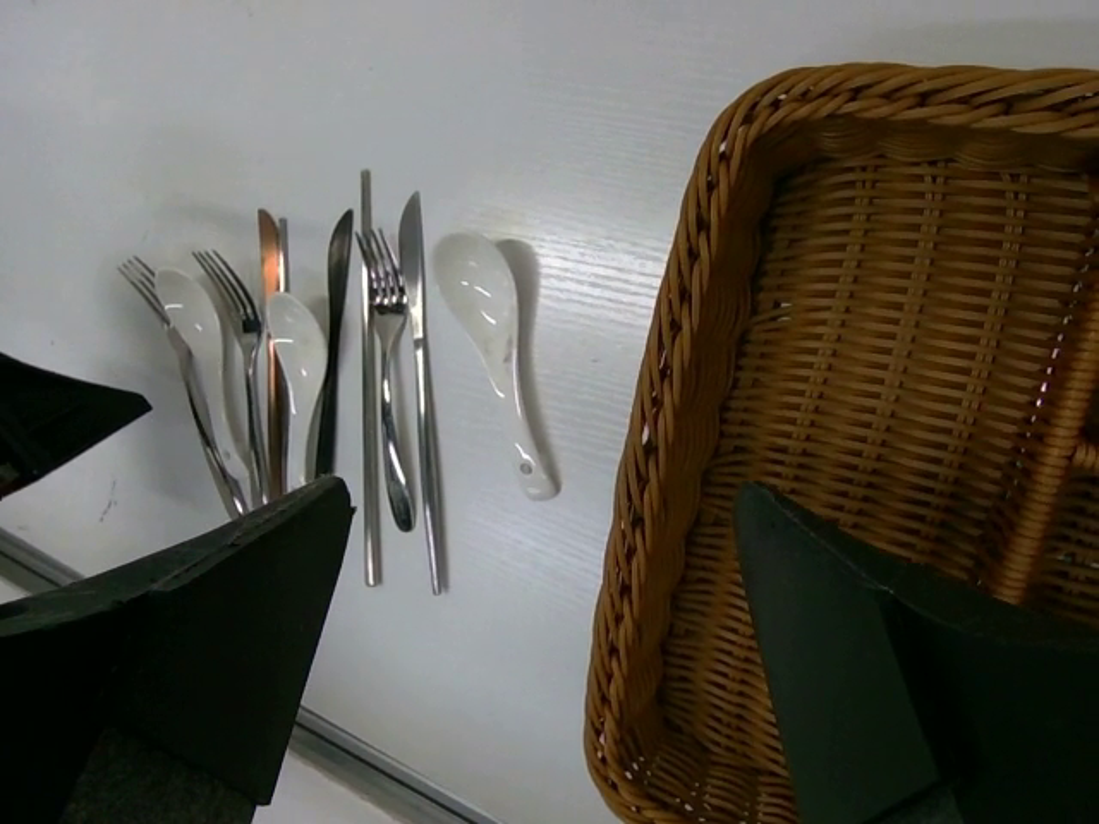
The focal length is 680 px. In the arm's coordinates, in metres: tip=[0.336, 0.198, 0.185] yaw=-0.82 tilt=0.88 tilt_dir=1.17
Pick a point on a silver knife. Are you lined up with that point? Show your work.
Silver knife: pixel (409, 241)
Going straight down, the gripper lands at: (690, 432)
Offset right in the image ≈ -0.164 m
Offset up in the image ≈ 0.088 m
Image right, in the arm's axes = (cos(yaw), sin(yaw)) = (cos(-0.82), sin(-0.82)) = (0.682, -0.731)
Image up, in the arm's axes = (-sin(yaw), cos(yaw)) = (0.731, 0.682)
Move = offset right × image right + offset up × image up = -0.164 × (0.682, -0.731) + 0.088 × (0.731, 0.682) = (-0.048, 0.180) m
Goal = tip + move = (0.336, 0.198) + (-0.048, 0.180) = (0.288, 0.378) m
Length of the move = √((-0.048)² + 0.180²) = 0.186 m
Lined up (within 0.02 m)? 0.186 ≥ 0.02, so no
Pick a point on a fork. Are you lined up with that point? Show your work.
Fork: pixel (387, 282)
Going straight down, the gripper lands at: (690, 432)
Offset right in the image ≈ -0.179 m
Offset up in the image ≈ 0.067 m
Image right, in the arm's axes = (cos(yaw), sin(yaw)) = (cos(-0.82), sin(-0.82)) = (0.682, -0.731)
Image up, in the arm's axes = (-sin(yaw), cos(yaw)) = (0.731, 0.682)
Move = offset right × image right + offset up × image up = -0.179 × (0.682, -0.731) + 0.067 × (0.731, 0.682) = (-0.073, 0.177) m
Goal = tip + move = (0.336, 0.198) + (-0.073, 0.177) = (0.263, 0.375) m
Length of the move = √((-0.073)² + 0.177²) = 0.191 m
Lined up (within 0.02 m)? 0.191 ≥ 0.02, so no
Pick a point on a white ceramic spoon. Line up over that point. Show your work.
White ceramic spoon: pixel (296, 333)
Going straight down, the gripper lands at: (690, 432)
Offset right in the image ≈ -0.233 m
Offset up in the image ≈ 0.040 m
Image right, in the arm's axes = (cos(yaw), sin(yaw)) = (cos(-0.82), sin(-0.82)) = (0.682, -0.731)
Image up, in the arm's axes = (-sin(yaw), cos(yaw)) = (0.731, 0.682)
Move = offset right × image right + offset up × image up = -0.233 × (0.682, -0.731) + 0.040 × (0.731, 0.682) = (-0.130, 0.198) m
Goal = tip + move = (0.336, 0.198) + (-0.130, 0.198) = (0.206, 0.396) m
Length of the move = √((-0.130)² + 0.198²) = 0.237 m
Already lined up (within 0.02 m)? 0.237 ≥ 0.02, so no
